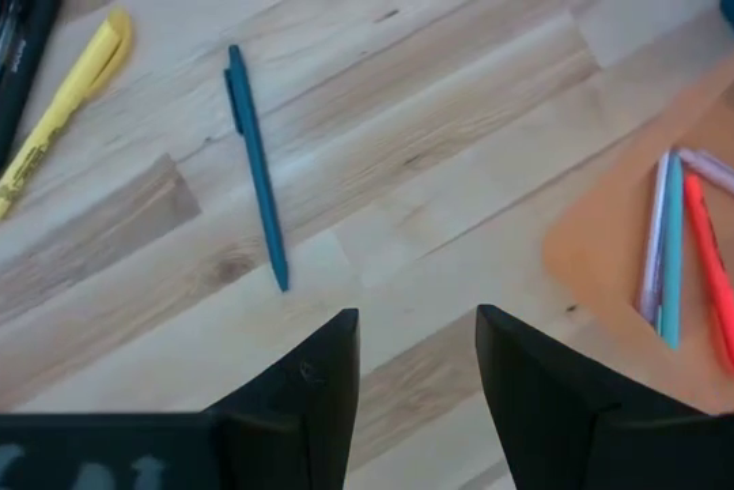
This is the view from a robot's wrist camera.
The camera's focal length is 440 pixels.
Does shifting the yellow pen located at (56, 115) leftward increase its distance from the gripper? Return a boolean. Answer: True
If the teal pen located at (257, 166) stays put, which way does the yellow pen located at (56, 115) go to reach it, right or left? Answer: Right.
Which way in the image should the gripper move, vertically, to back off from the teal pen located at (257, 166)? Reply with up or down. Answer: Down.
